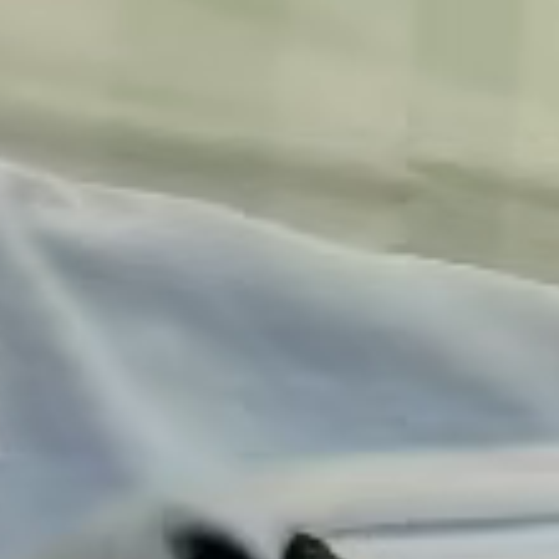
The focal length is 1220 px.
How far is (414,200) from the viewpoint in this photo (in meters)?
0.28

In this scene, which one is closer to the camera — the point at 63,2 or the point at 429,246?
the point at 63,2

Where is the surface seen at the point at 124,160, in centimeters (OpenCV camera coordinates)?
(-2.8, -2.1, 22.3)

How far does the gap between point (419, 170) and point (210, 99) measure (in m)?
0.06

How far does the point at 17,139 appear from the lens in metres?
0.21

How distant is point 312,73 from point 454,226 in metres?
0.06

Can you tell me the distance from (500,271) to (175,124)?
10.6 centimetres

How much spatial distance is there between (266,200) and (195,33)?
0.118 ft

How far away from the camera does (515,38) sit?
300 millimetres

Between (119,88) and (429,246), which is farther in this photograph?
(429,246)

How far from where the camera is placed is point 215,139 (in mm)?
237

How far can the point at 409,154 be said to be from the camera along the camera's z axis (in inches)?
10.86

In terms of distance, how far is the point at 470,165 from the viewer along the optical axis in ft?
0.95

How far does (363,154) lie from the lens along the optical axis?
26.6 centimetres

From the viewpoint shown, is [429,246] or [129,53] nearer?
[129,53]

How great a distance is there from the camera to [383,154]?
270 mm

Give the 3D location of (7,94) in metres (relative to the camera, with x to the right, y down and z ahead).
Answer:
(-0.045, -0.031, 0.206)

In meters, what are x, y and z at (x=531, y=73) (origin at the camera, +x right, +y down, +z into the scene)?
(0.062, -0.050, 0.305)

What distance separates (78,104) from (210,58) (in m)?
0.03

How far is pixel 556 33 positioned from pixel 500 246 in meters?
0.06

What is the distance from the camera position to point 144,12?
8.85 inches
